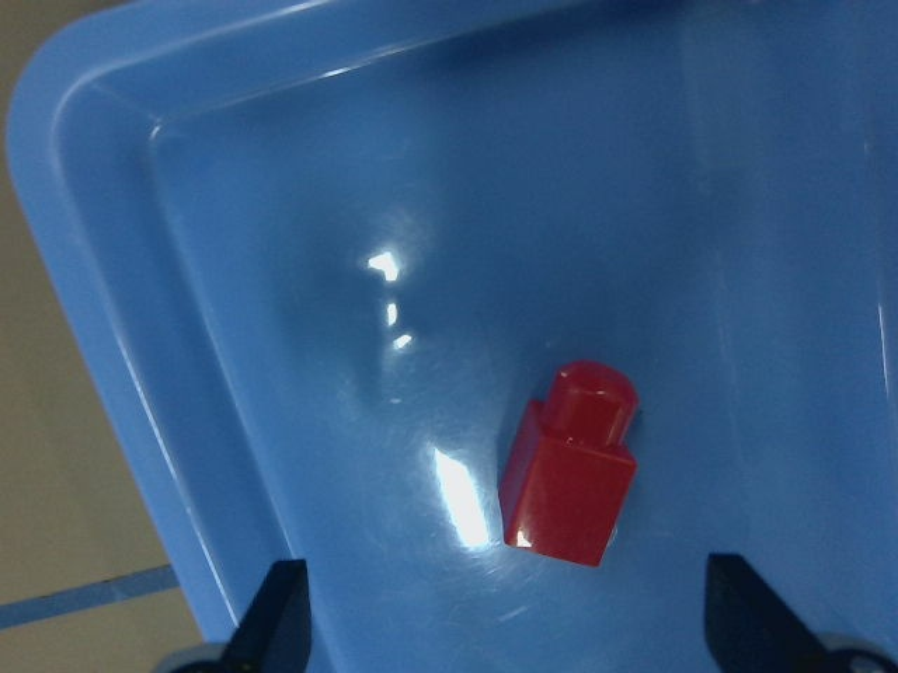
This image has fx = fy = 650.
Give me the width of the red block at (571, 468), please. Around 38 millimeters across.
